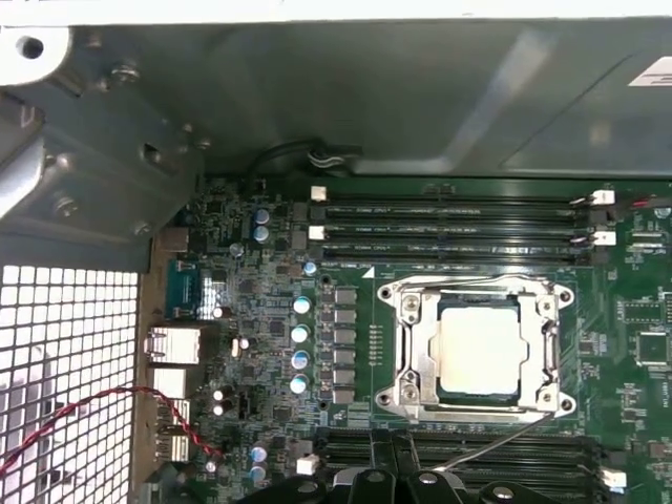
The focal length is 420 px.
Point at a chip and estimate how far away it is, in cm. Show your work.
Pixel: (480, 352)
Opposite edges: (431, 351), (526, 351)
Size in pixels = 526 − 431 = 95 px
Real size ≈ 4.8 cm
Depth = focal length × real size ÷ size in pixels = 420 × 4.8 ÷ 95 = 21.2 cm
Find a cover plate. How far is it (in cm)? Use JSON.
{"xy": [478, 295], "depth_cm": 21.7}
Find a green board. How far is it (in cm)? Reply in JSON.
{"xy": [253, 348], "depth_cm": 22.3}
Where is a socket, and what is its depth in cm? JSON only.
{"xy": [423, 357], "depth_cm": 21.3}
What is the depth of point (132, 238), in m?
0.16
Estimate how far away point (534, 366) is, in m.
0.21
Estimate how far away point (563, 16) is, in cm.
7.8
